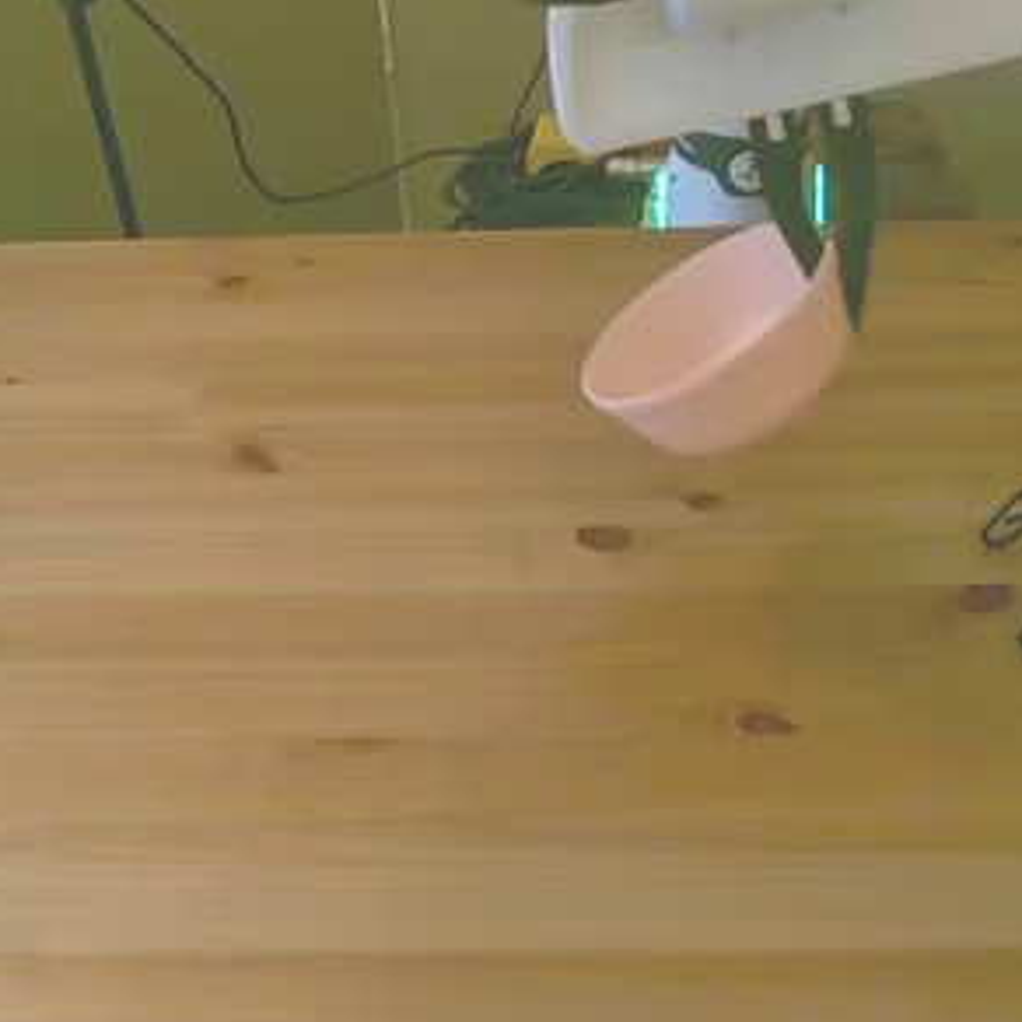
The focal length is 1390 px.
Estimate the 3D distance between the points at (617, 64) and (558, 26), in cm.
2.9
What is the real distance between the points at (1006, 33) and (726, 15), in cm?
10.9
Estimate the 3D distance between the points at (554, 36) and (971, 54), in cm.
16.5
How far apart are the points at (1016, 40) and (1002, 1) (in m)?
0.016
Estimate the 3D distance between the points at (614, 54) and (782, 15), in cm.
6.9
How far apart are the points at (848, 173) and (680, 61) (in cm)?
8.4
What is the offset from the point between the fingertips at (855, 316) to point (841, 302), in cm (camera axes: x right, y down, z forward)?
-0.9, -0.6, -1.2
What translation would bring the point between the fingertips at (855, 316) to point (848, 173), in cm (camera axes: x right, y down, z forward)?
-0.9, -5.9, -2.7
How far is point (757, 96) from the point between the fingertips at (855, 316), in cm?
10.8
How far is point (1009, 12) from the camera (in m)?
0.542
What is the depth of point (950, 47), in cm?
54.8
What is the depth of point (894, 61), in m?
0.552
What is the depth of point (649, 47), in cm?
56.4
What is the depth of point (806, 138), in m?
0.572
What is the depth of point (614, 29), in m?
0.566
